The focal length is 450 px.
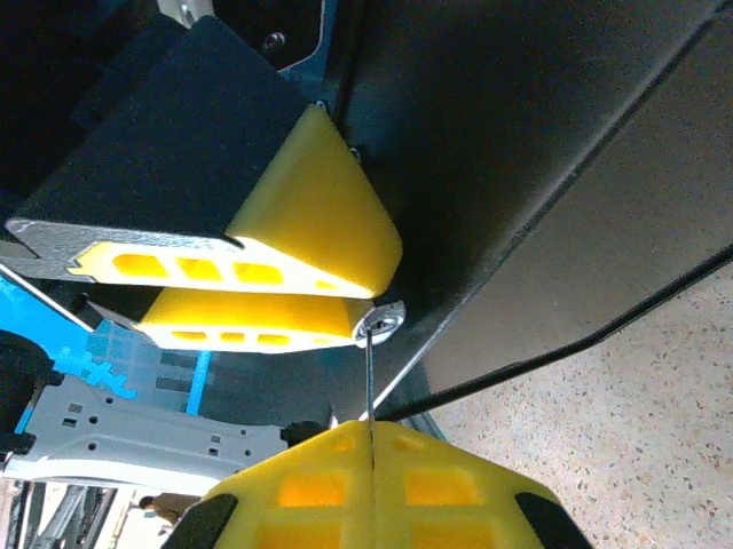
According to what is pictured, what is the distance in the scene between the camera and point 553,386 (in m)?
0.304

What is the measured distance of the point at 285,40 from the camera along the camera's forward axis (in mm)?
149

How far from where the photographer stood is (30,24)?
8.3 cm

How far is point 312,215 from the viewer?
0.087 m

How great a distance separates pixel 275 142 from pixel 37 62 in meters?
0.050

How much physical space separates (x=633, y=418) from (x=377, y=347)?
0.186 meters

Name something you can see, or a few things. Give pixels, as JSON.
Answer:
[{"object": "key", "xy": [371, 383]}]

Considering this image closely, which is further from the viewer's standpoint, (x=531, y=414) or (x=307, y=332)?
(x=531, y=414)

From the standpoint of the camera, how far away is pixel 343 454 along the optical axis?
0.248ft

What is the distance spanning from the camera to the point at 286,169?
3.32 inches

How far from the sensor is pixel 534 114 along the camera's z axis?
0.072 m

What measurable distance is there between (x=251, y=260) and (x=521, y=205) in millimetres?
50

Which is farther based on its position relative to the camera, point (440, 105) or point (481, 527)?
point (440, 105)

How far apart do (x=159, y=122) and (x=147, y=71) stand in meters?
0.023

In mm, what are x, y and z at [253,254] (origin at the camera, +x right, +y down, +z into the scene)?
(-21, -4, 82)

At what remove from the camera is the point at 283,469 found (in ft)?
0.232

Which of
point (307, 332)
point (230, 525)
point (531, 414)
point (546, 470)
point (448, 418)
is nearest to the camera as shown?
point (230, 525)

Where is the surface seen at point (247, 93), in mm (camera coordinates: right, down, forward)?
(-24, -37, 90)
